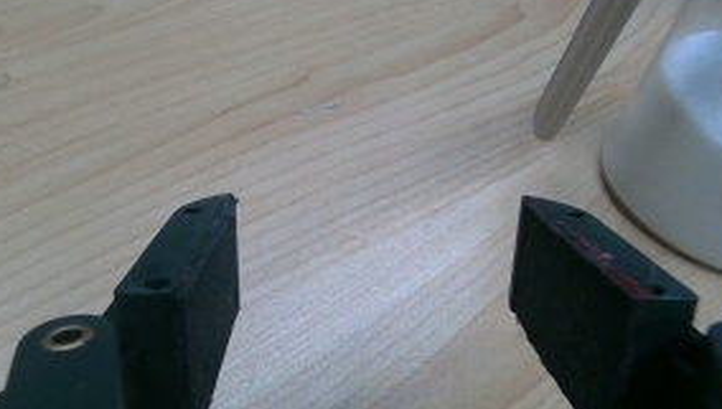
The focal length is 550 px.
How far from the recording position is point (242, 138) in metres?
0.19

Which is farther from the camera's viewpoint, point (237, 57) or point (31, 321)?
point (237, 57)

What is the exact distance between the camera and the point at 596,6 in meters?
0.16

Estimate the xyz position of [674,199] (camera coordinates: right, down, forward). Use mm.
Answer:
(96, -2, 176)

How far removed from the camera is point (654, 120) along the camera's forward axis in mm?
177

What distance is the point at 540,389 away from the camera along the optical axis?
0.14 metres

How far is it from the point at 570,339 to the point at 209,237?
5.7cm

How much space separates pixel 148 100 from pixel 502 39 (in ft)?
0.53

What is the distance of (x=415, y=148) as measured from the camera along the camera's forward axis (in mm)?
200

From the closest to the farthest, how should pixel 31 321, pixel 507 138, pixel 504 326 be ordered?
pixel 31 321 → pixel 504 326 → pixel 507 138

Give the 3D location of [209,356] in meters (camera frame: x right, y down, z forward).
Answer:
(-0.023, 0.023, 0.080)

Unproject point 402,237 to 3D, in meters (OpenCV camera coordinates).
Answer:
(0.013, 0.010, 0.171)

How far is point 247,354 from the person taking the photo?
0.449 ft

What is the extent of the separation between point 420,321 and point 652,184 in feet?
0.29

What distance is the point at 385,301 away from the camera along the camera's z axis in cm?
15.4

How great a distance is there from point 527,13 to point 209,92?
0.558ft

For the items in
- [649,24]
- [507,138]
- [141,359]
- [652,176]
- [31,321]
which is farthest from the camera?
[649,24]

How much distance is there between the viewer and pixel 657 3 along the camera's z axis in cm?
31.3

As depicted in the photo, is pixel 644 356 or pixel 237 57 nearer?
pixel 644 356

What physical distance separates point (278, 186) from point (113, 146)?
5.8 centimetres

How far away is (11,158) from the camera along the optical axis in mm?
169

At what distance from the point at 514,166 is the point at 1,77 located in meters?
0.19

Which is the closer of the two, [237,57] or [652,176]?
[652,176]
